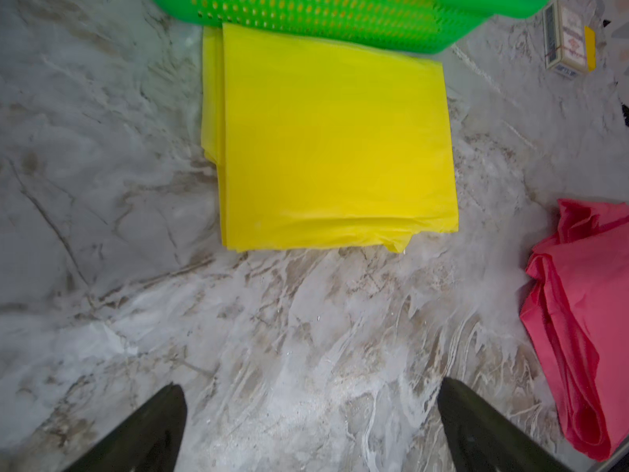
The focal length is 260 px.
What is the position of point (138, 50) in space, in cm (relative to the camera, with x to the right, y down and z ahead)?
(-13.3, -13.2, 20.4)

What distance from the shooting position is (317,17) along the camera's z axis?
218 millimetres

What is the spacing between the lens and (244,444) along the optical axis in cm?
19.6

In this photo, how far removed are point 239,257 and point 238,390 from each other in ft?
0.31

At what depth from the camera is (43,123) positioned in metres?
0.18

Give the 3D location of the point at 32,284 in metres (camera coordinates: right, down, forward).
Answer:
(-0.179, 0.029, 0.166)

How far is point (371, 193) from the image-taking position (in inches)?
9.45

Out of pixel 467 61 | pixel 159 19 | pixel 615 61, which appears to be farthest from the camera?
pixel 615 61

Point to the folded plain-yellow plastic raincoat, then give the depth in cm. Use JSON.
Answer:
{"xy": [331, 139], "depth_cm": 23.3}

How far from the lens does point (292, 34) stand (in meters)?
0.23

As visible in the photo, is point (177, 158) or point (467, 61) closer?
point (177, 158)

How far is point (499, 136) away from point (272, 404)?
0.38 m

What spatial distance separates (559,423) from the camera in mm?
314

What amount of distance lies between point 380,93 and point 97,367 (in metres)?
0.30

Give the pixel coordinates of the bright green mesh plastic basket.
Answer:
(307, 25)

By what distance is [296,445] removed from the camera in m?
0.21

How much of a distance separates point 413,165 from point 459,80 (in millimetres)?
145

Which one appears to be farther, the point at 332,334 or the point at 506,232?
the point at 506,232

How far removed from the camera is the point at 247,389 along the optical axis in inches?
7.93
